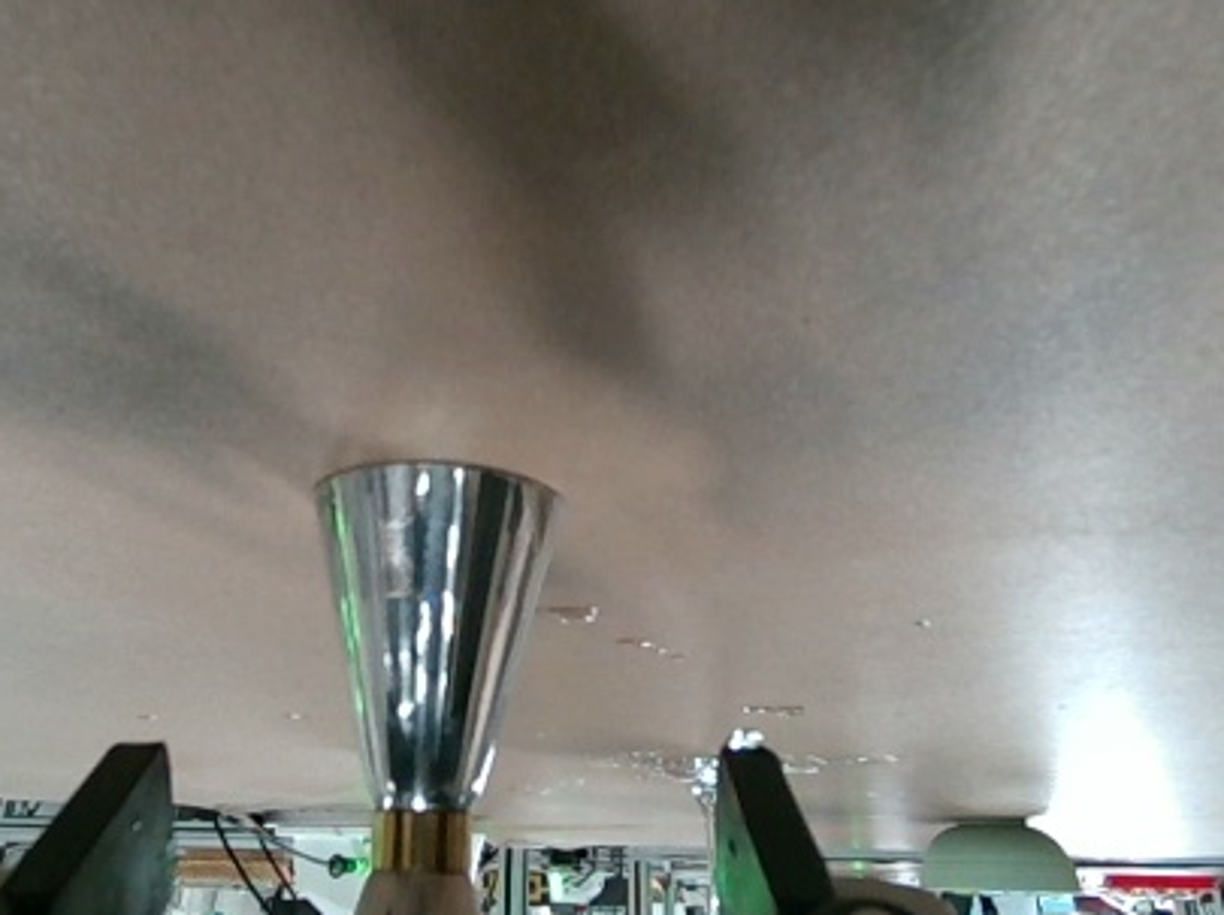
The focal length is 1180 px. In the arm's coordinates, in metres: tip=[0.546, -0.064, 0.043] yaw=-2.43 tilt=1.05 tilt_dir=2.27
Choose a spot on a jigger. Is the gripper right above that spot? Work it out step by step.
Jigger: pixel (433, 539)
Where the gripper would land: (440, 836)
Offset right in the image: about -0.001 m
Offset up in the image: about 0.011 m
Image right, in the arm's axes = (cos(yaw), sin(yaw)) = (cos(-2.43), sin(-2.43)) = (-0.757, -0.653)
Image up, in the arm's axes = (-sin(yaw), cos(yaw)) = (0.653, -0.757)
Move = offset right * image right + offset up * image up = -0.001 * (-0.757, -0.653) + 0.011 * (0.653, -0.757) = (0.008, -0.008) m
Goal = tip + move = (0.546, -0.064) + (0.008, -0.008) = (0.554, -0.072) m
Distance to move = sqrt(0.008^2 + (-0.008)^2) = 0.011 m
Lined up (within 0.02 m)? 0.011 < 0.02, so yes
